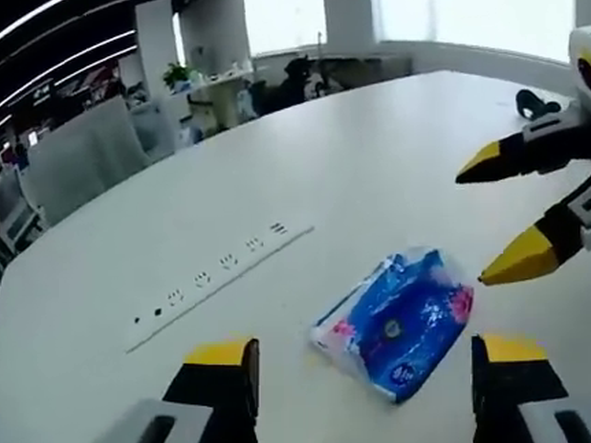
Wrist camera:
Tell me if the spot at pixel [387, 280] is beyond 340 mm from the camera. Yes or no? no
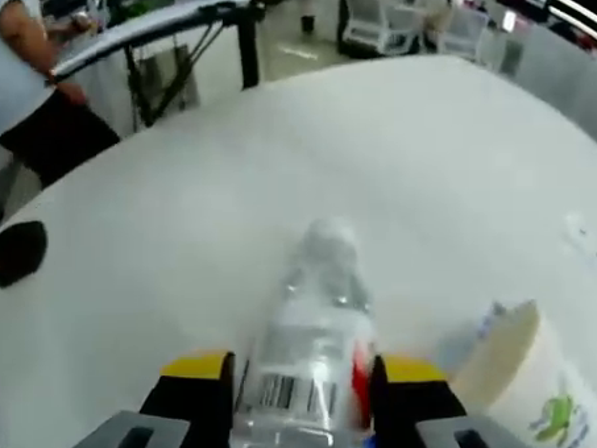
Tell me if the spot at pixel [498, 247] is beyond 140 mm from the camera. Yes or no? yes
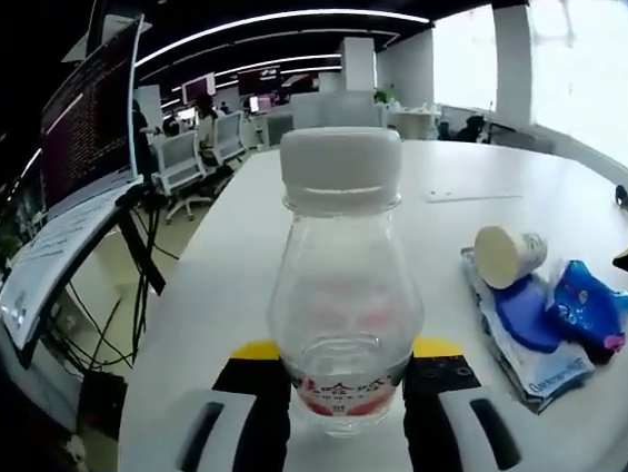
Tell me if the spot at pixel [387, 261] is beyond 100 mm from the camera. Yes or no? no
